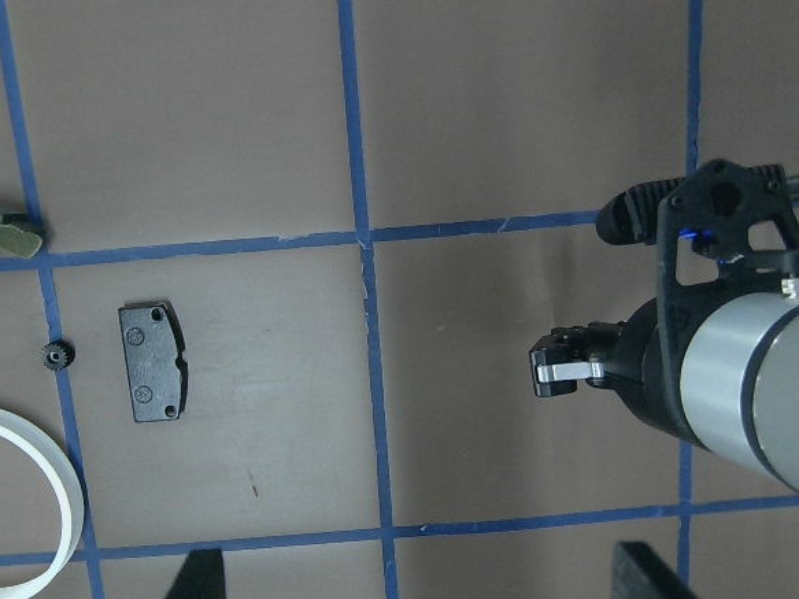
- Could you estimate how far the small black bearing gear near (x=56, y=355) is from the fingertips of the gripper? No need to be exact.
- 0.40 m
